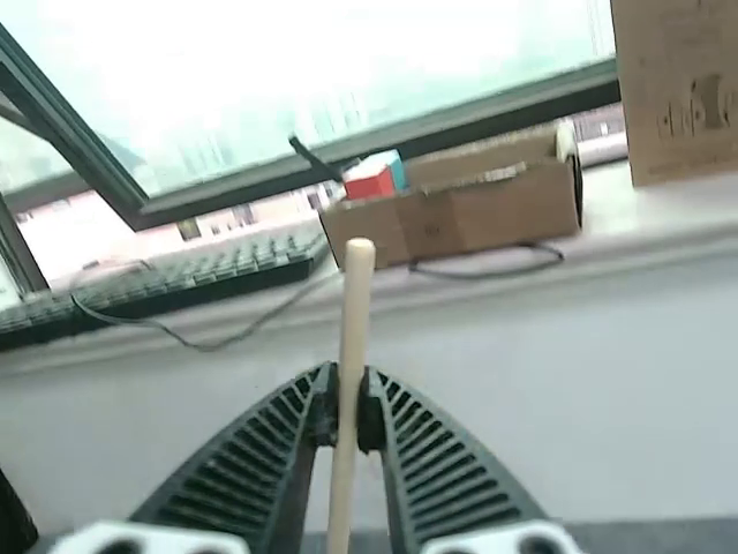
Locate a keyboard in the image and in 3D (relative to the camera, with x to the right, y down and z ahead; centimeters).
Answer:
(163,278), at (-20.1, 0.1, 47.7)

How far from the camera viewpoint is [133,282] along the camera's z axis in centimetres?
49.8

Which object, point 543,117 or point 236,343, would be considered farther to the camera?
point 543,117

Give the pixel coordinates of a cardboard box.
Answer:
[461, 212]

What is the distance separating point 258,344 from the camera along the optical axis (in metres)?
0.484

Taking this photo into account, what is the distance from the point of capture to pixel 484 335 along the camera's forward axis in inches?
16.74

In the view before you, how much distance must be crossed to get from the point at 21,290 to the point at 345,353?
713mm

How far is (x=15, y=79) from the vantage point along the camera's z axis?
67.5 centimetres

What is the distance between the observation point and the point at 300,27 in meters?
0.644

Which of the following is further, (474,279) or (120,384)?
(120,384)

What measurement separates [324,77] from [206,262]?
318 millimetres

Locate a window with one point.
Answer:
(290,81)

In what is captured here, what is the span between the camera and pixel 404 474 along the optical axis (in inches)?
3.61

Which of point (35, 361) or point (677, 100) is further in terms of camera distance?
point (35, 361)

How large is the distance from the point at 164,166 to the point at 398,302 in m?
0.581

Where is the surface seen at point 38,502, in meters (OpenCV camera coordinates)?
(-0.452, 0.295, 0.680)

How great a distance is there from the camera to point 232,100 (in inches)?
28.44

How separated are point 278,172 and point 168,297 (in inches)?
14.69

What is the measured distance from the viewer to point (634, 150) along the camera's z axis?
1.212ft

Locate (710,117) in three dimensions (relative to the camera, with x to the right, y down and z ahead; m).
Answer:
(0.216, -0.106, 0.344)
